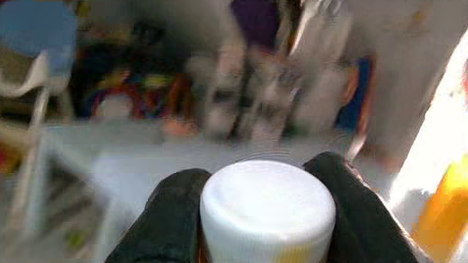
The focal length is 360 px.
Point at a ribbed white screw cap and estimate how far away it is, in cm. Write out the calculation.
Location: (268, 222)
Edges: (202, 233), (332, 233)
Size in the image = 332 - 202 = 130 px
Physical size ≈ 2.4 cm
Depth = focal length · physical size / size in the image = 360 · 2.4 / 130 = 6.6 cm
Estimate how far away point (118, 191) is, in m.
0.975
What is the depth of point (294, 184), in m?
0.075
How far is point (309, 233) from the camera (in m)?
0.065
